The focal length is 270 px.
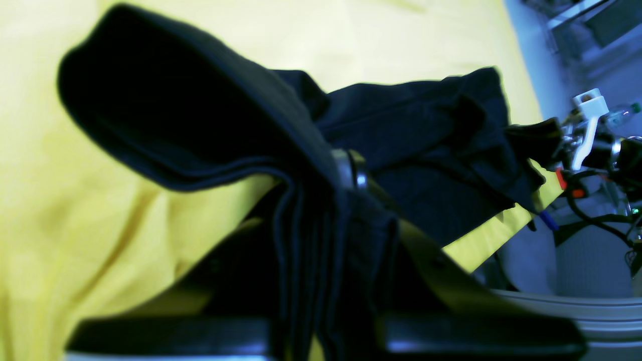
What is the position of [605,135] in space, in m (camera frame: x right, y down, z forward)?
(0.438, -0.075, 0.420)

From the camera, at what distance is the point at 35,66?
0.137m

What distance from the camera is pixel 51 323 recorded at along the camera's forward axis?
0.126 meters

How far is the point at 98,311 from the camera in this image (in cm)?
13.6

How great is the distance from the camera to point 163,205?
16.1 cm

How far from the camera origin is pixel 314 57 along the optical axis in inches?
9.80

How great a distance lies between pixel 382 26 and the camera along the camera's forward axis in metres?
0.323

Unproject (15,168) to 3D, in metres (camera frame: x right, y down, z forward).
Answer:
(-0.151, -0.007, 0.129)

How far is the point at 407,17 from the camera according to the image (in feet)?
1.180

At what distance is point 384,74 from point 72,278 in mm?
311

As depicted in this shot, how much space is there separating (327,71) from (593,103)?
451mm

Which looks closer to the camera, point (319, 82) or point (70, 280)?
point (70, 280)

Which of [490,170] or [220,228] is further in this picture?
[490,170]

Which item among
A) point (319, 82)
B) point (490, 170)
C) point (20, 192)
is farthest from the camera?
point (490, 170)

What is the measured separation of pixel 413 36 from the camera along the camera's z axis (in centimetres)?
35.8

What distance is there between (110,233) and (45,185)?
0.038 meters

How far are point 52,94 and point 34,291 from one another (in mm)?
99

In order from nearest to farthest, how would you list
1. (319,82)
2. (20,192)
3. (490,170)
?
1. (20,192)
2. (319,82)
3. (490,170)

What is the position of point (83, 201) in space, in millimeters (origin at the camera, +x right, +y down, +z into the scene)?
(-127, 9, 141)

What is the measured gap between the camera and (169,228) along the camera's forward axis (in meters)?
0.160

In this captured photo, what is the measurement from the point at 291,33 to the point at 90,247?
0.213 metres

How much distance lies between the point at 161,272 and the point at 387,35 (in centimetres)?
33.0

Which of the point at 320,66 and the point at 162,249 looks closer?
the point at 162,249
